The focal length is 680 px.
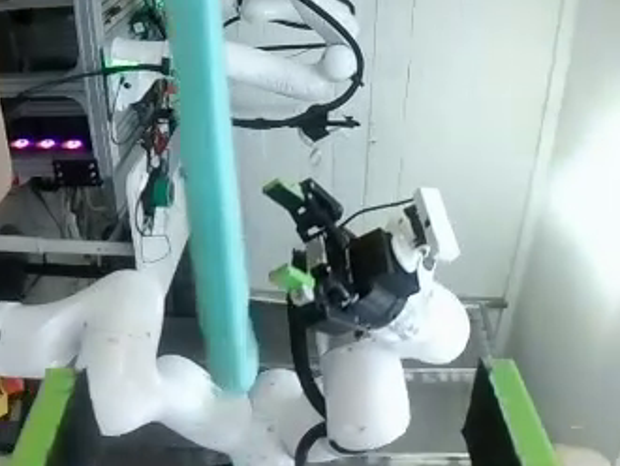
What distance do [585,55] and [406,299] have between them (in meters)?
2.738

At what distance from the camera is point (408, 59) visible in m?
3.361

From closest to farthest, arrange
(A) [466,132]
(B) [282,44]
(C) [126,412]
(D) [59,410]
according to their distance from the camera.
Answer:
(D) [59,410] < (C) [126,412] < (B) [282,44] < (A) [466,132]

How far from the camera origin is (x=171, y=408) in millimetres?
981

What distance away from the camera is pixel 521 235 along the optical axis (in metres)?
3.871

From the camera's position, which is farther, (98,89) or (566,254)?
(566,254)

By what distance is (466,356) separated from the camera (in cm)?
392.1

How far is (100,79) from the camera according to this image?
1819 millimetres

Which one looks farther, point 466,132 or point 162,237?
point 466,132

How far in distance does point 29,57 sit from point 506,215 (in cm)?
272.6

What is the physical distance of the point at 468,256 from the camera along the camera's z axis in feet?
13.138

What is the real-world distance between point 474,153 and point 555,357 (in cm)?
117.0

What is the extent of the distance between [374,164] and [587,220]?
1.230 meters

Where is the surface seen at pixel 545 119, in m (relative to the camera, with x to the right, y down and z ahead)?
(1.259, -0.591, 3.447)

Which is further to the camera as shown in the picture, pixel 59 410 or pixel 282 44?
pixel 282 44

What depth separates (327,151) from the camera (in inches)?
145.69

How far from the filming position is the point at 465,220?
385.7cm

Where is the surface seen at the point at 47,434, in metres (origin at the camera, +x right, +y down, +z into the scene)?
(-0.048, 0.038, 0.116)

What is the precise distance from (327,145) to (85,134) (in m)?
1.833

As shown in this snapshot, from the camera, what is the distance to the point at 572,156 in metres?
3.167

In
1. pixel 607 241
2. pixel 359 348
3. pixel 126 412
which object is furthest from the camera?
pixel 607 241

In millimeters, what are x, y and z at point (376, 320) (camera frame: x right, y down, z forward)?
(67, 88, 679)

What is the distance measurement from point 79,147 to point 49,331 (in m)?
1.207
